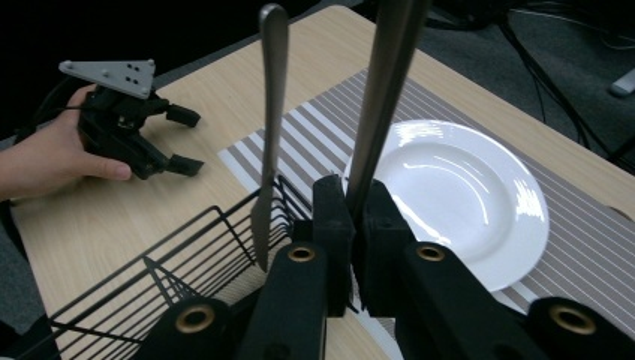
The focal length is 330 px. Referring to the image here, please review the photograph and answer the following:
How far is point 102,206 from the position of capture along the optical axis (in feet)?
1.27

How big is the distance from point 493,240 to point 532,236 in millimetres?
35

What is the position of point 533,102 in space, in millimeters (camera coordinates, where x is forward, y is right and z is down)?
(1367, 918, -325)

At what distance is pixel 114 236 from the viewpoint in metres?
0.37

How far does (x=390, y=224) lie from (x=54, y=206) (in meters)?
0.46

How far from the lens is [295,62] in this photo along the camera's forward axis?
20.81 inches

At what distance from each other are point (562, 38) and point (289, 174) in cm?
185.2

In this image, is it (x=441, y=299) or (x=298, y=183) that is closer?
(x=441, y=299)

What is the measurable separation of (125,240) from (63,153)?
11.0 cm

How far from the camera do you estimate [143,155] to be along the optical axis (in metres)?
0.35

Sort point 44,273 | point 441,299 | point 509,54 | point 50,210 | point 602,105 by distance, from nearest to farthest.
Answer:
1. point 441,299
2. point 44,273
3. point 50,210
4. point 602,105
5. point 509,54

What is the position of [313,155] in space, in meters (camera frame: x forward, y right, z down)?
(0.422, -0.004, -0.031)

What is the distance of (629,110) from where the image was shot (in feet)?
4.33

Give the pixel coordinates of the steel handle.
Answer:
(382, 98)

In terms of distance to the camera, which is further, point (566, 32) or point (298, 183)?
point (566, 32)

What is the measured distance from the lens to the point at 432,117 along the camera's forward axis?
453mm

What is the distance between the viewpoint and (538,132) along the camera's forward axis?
435mm

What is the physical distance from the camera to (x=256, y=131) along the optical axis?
44.7cm
